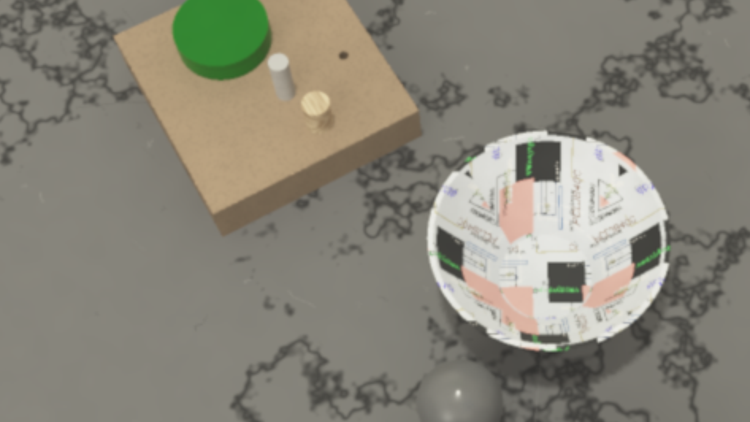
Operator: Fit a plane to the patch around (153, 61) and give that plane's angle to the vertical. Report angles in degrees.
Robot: 90
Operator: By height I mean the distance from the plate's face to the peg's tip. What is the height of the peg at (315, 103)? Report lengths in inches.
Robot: 0.8
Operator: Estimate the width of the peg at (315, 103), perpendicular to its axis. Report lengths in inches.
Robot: 0.6
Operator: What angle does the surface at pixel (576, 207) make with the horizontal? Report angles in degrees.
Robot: 55
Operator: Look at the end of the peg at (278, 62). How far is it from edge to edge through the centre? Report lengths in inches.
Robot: 0.4
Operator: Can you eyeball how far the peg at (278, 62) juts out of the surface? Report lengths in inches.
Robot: 1.2
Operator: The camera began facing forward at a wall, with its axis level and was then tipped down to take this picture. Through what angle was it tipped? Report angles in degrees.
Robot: 63
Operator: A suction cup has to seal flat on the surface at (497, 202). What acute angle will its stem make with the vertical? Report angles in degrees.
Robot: 55
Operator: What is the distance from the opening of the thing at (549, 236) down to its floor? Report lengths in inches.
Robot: 1.9
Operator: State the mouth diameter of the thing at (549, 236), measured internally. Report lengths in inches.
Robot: 4.5
